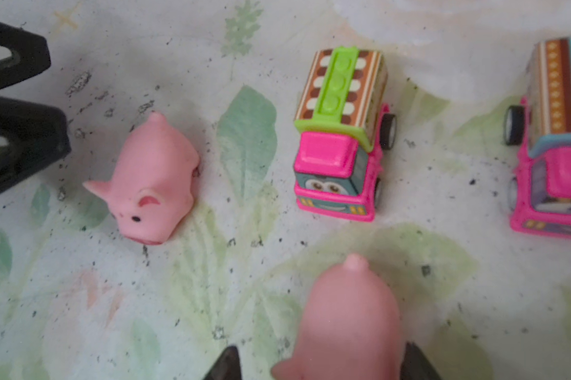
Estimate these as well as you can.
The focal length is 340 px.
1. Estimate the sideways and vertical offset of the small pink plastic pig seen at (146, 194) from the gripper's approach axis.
Left by 0.062 metres, up by 0.022 metres.
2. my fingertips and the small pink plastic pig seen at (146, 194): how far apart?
0.082 metres.
